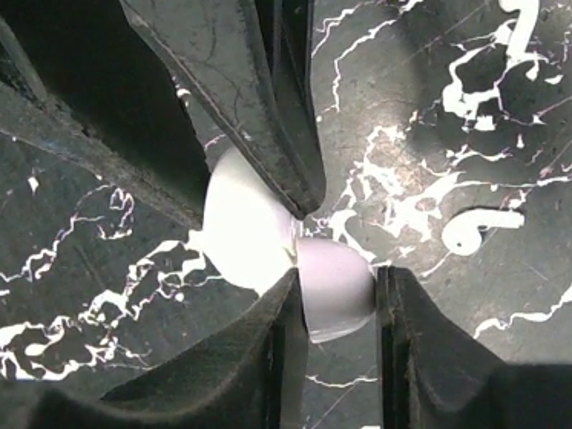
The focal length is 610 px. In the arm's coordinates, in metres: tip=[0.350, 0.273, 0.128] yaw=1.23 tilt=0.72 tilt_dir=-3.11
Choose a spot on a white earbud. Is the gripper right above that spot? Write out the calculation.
White earbud: pixel (462, 233)
Spot straight below the gripper: (344, 277)
Offset right in the image ≈ 0.014 m
Offset up in the image ≈ -0.013 m, ignoring height (the point only appears above the landing spot because of the viewpoint)
Image right, in the arm's axes = (cos(yaw), sin(yaw)) = (cos(1.23), sin(1.23)) = (0.334, 0.942)
Image up, in the arm's axes = (-sin(yaw), cos(yaw)) = (-0.942, 0.334)
Move = offset right * image right + offset up * image up = 0.014 * (0.334, 0.942) + (-0.013) * (-0.942, 0.334) = (0.017, 0.009) m
Goal = tip + move = (0.350, 0.273) + (0.017, 0.009) = (0.367, 0.282) m
Distance to move = sqrt(0.017^2 + 0.009^2) = 0.019 m
Lined up (within 0.02 m)? 0.019 < 0.02, so yes
